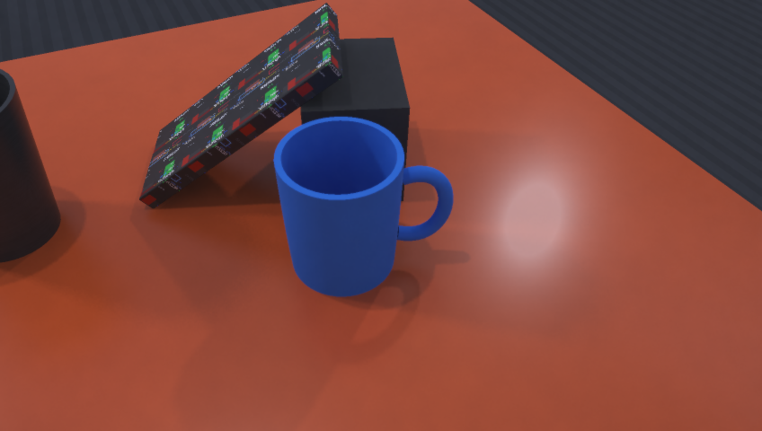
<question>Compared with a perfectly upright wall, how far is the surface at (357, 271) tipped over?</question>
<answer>2°</answer>
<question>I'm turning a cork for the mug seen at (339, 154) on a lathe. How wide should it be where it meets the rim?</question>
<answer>2.7 in</answer>
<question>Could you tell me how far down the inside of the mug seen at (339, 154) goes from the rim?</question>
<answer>3.5 in</answer>
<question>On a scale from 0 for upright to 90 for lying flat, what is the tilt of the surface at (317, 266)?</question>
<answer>2°</answer>
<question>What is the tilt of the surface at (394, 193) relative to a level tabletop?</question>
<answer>89°</answer>
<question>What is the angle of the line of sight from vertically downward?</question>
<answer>44°</answer>
